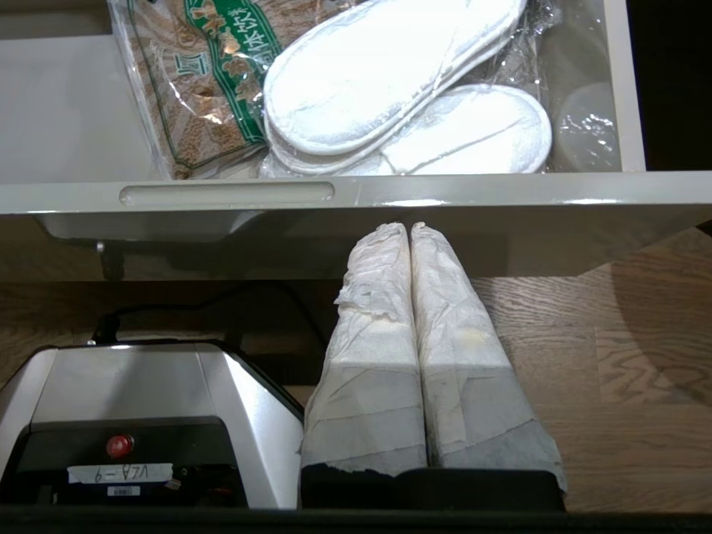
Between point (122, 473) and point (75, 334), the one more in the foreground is point (122, 473).
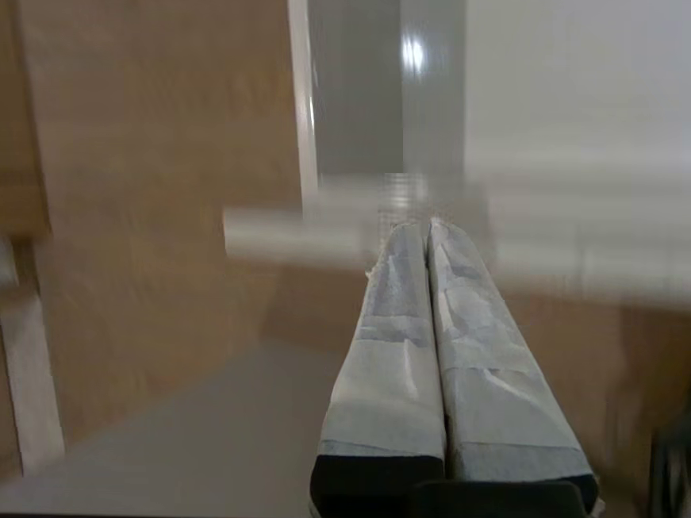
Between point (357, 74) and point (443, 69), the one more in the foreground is point (357, 74).
